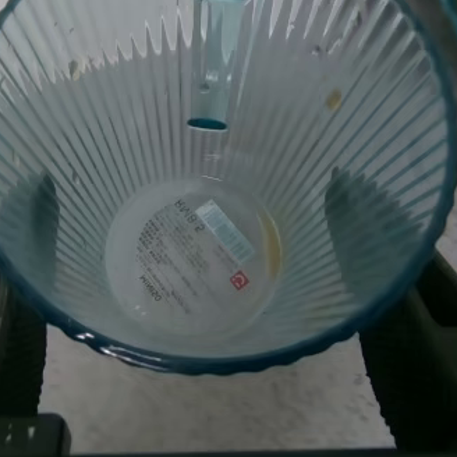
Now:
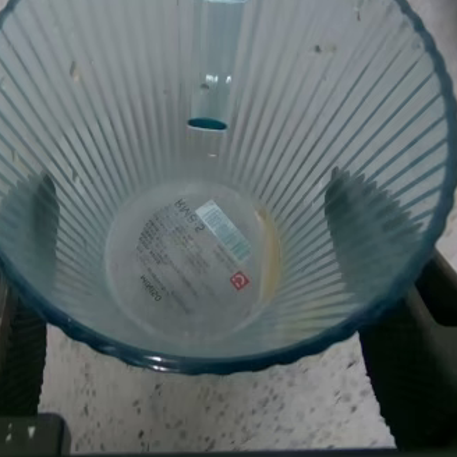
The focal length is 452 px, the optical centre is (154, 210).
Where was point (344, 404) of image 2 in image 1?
[359, 416]
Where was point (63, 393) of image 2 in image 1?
[145, 432]
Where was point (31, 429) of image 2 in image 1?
on the gripper
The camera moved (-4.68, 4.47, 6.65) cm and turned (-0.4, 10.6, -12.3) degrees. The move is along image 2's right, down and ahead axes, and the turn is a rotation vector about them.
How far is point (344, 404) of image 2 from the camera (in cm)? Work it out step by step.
Match in image 1: (359, 416)
Lens distortion: small
Without the rotation = (359, 416) rotated by (0.4, -10.6, 12.3) degrees = (221, 429)
Parallax in x = 221 − 344 = -123 px
Pixels from centre = 221 − 154 = 67 px
Depth = (focal length × move right − pixels from centre × move ahead) / parallax = (452 × (-4.68) − 67 × 6.65) / (-123) = (-2115.36 − 445.55) / (-123) = -2560.91 / (-123) = 20.8 cm
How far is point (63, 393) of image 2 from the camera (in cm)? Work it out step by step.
Match in image 1: (145, 432)
Lens distortion: small
Without the rotation = (145, 432) rotated by (0.4, -10.6, 12.3) degrees = (12, 419)
Parallax in x = 12 − 63 = -51 px
Pixels from centre = 12 − 154 = -142 px
Depth = (focal length × move right − pixels from centre × move ahead) / parallax = (452 × (-4.68) − (-142) × 6.65) / (-51) = (-2115.36 − (-944.3)) / (-51) = -1171.06 / (-51) = 23.0 cm
